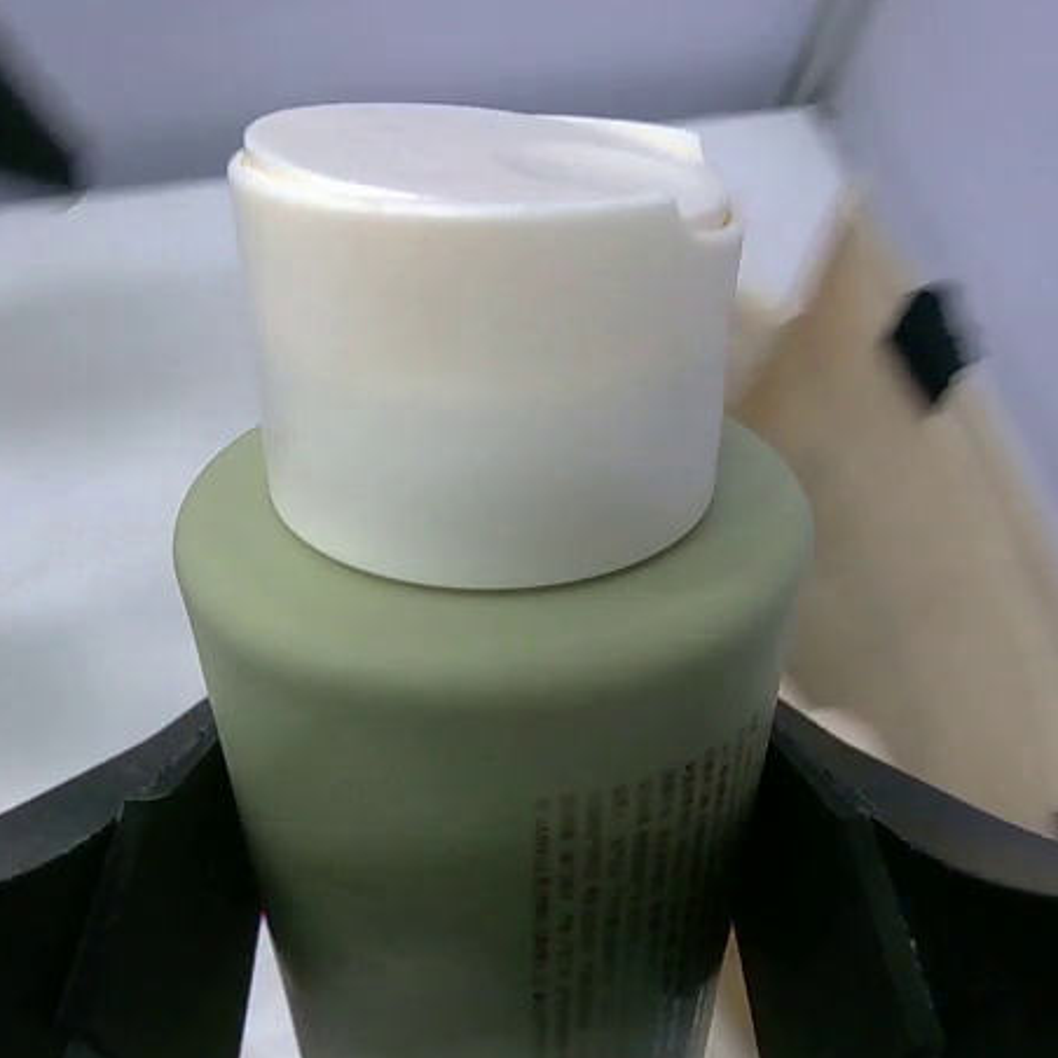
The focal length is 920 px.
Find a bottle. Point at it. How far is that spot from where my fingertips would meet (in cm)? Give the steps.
Where the fingertips would meet: at (497, 689), depth ≈ 14.9 cm
Bottle: at (490, 569), depth ≈ 7.9 cm
Forward = object depth - fingertip depth = 7.9 - 14.9 = -7.0 cm
Right of the fingertips ≈ 0.0 cm
Down from the fingertips ≈ -1.9 cm
Distance = √(forward² + right² + down²) = √((-7.0)² + 0.0² + (-1.9)²) = 7.3 cm
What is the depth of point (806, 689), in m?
0.48
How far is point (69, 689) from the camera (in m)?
0.51
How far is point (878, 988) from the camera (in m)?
0.08
